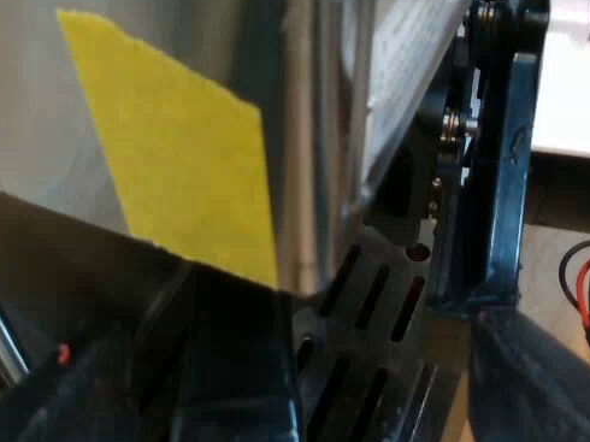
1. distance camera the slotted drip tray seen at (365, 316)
30.1 centimetres
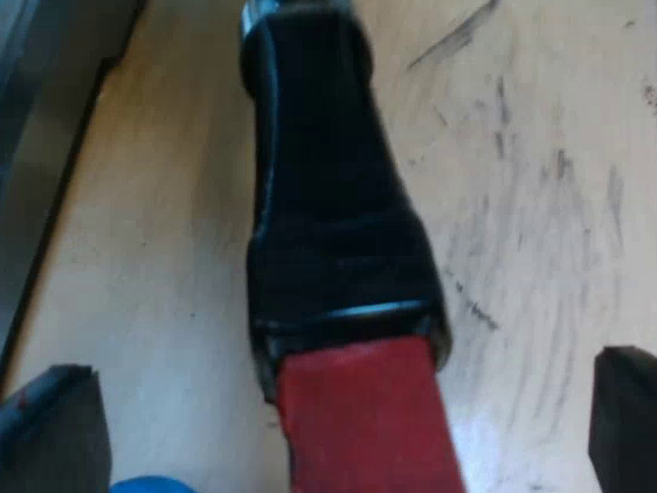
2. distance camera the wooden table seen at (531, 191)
30.2 centimetres
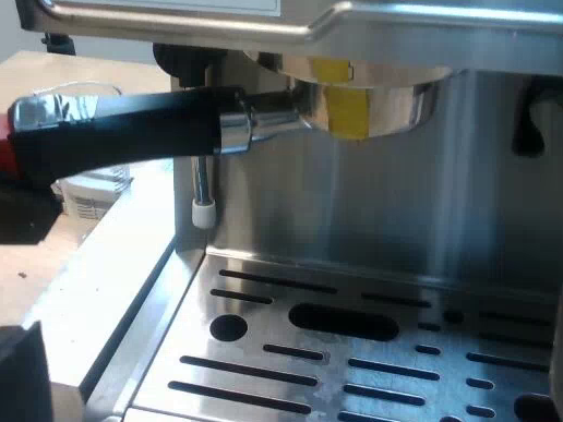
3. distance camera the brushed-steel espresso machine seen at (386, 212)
34.5 centimetres
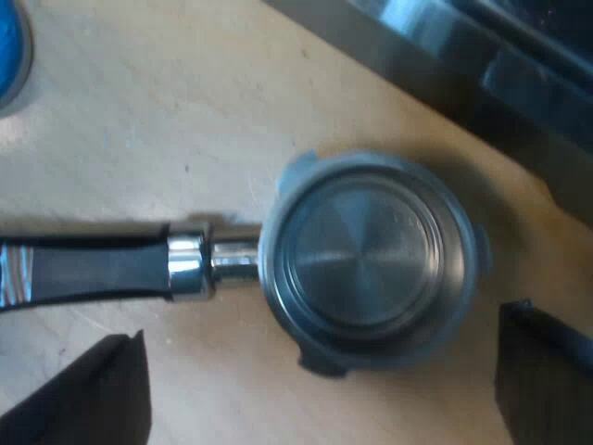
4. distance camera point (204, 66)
19.0 centimetres
